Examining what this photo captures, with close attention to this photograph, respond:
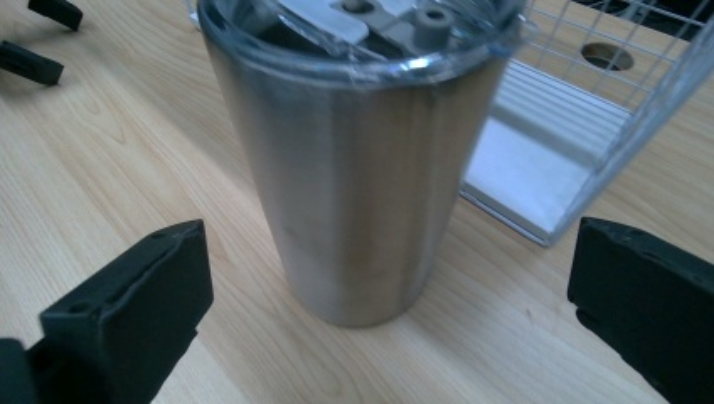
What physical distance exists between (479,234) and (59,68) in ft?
1.24

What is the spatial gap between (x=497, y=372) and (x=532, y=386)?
19 millimetres

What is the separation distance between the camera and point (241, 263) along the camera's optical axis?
0.24m

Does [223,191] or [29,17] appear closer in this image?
[223,191]

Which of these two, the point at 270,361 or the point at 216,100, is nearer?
the point at 270,361

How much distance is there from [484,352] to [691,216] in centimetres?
19.2

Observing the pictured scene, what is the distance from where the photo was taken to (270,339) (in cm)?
21.0

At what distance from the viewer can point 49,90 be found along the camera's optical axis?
33.1cm

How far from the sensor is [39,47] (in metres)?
0.37

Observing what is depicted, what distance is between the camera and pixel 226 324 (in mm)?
214

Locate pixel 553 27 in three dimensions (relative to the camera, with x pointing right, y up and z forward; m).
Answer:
(0.222, 0.196, 0.409)

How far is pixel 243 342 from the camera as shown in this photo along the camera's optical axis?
0.683 feet

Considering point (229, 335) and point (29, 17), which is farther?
point (29, 17)

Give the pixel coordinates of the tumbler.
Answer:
[354, 169]

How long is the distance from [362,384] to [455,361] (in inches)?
2.11

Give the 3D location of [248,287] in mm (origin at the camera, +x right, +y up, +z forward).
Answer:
(-67, -53, 227)

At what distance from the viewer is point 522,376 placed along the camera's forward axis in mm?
200

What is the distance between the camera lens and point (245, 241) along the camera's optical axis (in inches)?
9.62
